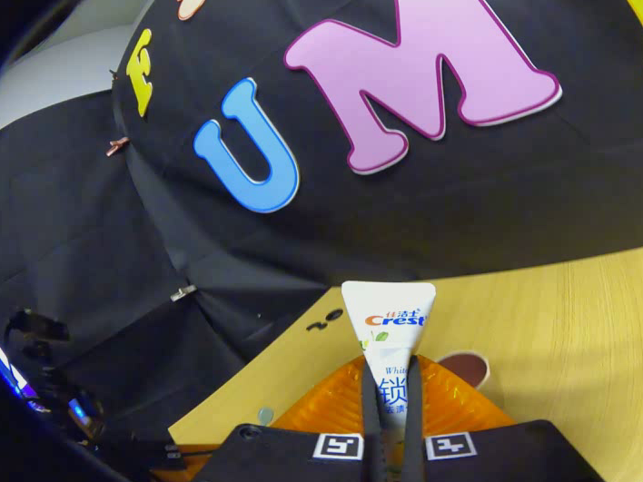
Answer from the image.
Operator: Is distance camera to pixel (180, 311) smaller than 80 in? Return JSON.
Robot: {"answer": true}
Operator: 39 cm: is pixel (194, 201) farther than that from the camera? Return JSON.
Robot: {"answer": true}
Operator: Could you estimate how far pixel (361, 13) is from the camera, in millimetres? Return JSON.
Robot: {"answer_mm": 297}
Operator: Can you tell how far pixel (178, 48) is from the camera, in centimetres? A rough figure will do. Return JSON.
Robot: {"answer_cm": 54}
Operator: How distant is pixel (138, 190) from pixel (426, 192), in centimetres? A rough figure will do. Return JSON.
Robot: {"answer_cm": 107}
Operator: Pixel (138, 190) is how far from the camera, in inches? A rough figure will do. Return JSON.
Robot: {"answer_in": 39}
